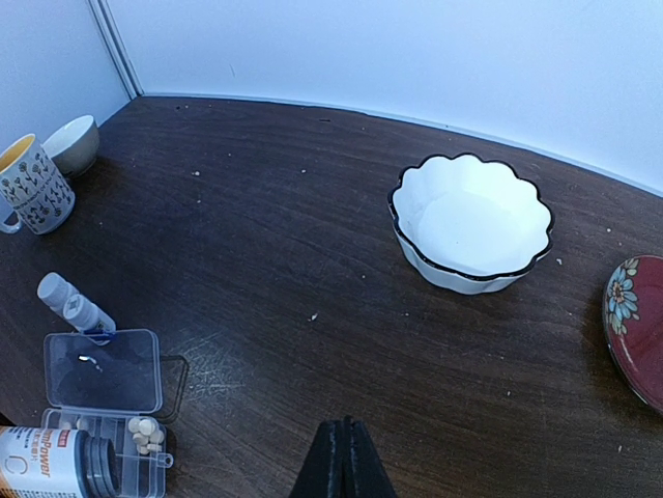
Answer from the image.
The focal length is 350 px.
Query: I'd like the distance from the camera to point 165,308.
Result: about 290 mm
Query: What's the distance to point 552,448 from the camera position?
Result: about 185 mm
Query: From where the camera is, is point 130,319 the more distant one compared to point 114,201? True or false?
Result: false
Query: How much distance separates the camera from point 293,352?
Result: about 257 mm
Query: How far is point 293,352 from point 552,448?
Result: about 206 mm
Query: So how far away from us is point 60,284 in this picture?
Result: about 253 mm
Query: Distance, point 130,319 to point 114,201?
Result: about 196 mm
